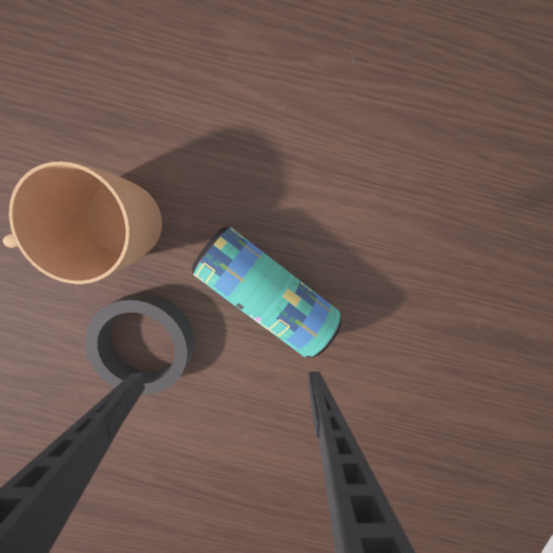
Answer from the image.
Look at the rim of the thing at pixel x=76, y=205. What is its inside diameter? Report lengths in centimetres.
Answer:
8 centimetres.
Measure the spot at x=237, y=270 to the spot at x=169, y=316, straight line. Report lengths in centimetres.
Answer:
9 centimetres.
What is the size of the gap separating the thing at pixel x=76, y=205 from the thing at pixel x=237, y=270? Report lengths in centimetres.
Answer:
4 centimetres.
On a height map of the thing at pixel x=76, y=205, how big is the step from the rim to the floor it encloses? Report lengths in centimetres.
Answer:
7 centimetres.
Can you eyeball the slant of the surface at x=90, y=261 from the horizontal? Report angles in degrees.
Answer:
84°.
